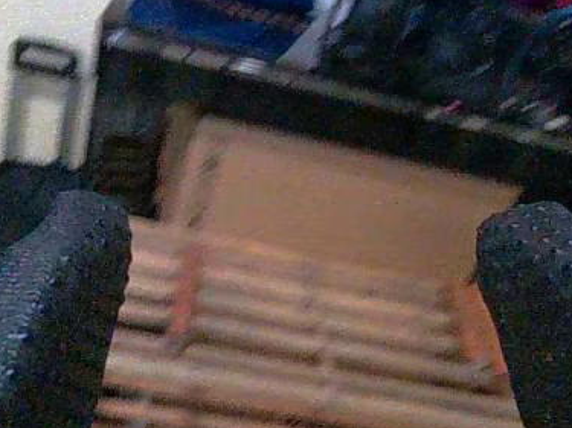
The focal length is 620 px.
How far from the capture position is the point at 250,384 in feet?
1.839

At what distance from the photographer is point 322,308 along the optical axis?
0.705m

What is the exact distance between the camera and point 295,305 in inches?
27.47

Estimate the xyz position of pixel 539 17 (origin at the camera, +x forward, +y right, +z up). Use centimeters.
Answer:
(88.2, 36.7, 28.6)

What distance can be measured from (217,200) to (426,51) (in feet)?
1.217

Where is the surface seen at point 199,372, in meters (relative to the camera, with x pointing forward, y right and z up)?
(0.555, -0.078, -0.140)

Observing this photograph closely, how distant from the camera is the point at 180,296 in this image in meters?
0.614

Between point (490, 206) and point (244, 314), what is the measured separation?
39.1 centimetres

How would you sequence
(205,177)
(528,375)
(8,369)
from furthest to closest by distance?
(205,177) > (528,375) > (8,369)

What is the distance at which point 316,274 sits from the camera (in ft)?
2.487

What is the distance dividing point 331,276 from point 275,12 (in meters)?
0.476

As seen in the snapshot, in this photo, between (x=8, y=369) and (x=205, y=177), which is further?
(x=205, y=177)

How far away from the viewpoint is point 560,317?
0.266ft

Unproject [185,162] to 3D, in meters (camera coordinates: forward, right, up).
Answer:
(0.757, -0.125, 0.065)

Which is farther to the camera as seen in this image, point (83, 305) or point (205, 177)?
point (205, 177)

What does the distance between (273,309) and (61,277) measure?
59.7cm

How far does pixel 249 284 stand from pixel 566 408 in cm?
61.6

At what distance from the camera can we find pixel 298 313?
67.4cm

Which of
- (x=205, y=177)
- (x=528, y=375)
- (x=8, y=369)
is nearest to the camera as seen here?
(x=8, y=369)

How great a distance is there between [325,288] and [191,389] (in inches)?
9.48

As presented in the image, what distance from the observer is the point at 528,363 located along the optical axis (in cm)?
8.9

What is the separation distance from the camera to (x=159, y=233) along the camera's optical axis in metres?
0.730
